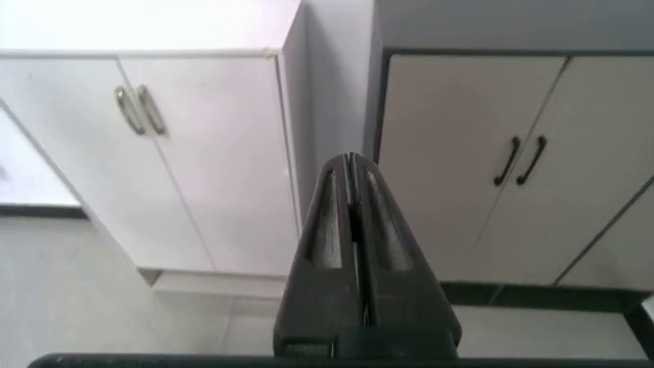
### What depth does the camera see pixel [467, 338] at, in m? Just the number.
1.068

